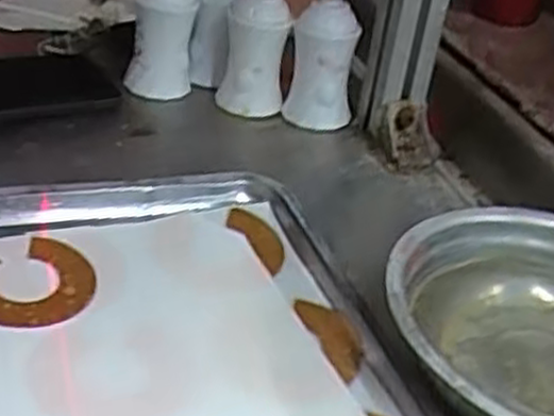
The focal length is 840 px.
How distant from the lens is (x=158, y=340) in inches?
19.12

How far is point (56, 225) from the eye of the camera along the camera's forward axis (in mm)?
555

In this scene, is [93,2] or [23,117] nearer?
[23,117]

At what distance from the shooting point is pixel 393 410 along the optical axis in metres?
0.457

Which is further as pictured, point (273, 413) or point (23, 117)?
point (23, 117)

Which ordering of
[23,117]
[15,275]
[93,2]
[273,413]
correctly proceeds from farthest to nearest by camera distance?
[93,2] → [23,117] → [15,275] → [273,413]

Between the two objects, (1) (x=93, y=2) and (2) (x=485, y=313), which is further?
(1) (x=93, y=2)

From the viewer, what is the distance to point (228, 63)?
2.460 ft

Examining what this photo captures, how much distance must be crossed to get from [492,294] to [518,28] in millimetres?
532

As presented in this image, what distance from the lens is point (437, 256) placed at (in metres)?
0.538

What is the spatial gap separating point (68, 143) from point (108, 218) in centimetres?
14.0

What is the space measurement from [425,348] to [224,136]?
0.353 m

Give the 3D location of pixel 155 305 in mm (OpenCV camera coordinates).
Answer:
(-74, 60, 511)

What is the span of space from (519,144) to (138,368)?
1.295ft

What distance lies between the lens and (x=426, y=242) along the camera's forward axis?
530 mm

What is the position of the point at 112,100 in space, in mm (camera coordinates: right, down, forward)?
(-141, -92, 709)

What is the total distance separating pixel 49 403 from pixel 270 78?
0.396 m

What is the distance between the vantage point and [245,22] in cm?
74.2

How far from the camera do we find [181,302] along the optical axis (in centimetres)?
51.9

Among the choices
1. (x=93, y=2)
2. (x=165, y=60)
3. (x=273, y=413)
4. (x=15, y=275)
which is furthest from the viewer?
(x=93, y=2)

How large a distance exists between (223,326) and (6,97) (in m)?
0.350

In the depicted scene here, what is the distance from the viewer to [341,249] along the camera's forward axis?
0.633 m

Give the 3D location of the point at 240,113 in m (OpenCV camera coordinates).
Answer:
(-0.032, -0.084, 0.741)
